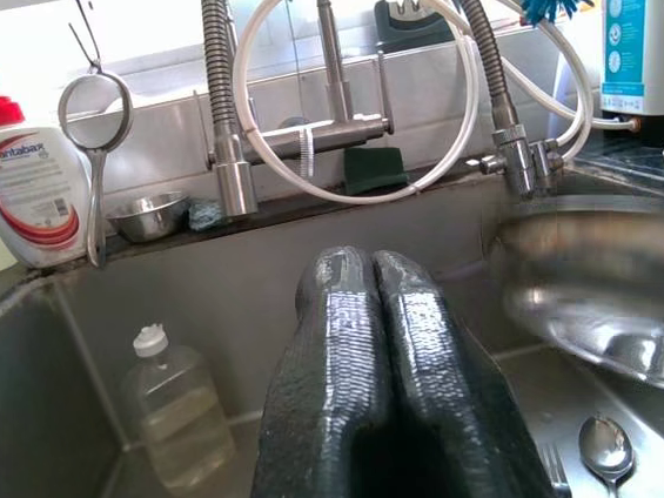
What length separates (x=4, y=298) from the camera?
408 mm

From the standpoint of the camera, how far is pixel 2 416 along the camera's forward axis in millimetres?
363

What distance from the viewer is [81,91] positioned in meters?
0.47

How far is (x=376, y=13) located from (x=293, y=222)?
26.7 cm

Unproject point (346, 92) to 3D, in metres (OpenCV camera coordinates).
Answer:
(0.013, -0.155, 0.458)

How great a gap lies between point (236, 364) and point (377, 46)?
0.40 meters

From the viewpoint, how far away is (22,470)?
0.37 meters

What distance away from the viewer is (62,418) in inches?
17.12

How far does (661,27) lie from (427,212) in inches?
9.92

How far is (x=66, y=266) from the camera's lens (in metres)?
0.47

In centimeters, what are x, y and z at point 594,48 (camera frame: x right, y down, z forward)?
(27.3, -20.9, 47.9)

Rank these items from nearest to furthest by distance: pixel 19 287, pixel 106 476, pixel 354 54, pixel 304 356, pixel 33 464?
1. pixel 304 356
2. pixel 33 464
3. pixel 19 287
4. pixel 106 476
5. pixel 354 54

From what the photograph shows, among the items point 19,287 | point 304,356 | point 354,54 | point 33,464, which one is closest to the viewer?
point 304,356

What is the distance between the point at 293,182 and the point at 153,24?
0.27 metres

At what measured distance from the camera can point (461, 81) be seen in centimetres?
50.4

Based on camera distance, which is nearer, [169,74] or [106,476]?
[106,476]

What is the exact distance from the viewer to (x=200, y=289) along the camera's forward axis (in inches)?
19.14

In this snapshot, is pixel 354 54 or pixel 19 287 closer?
pixel 19 287

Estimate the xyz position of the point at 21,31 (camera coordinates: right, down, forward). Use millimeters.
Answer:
(-327, -230, 486)

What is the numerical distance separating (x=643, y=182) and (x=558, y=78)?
16.8 cm

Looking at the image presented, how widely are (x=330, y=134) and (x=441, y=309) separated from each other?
411mm

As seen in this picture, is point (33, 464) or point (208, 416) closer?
point (33, 464)

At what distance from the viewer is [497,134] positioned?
352 mm
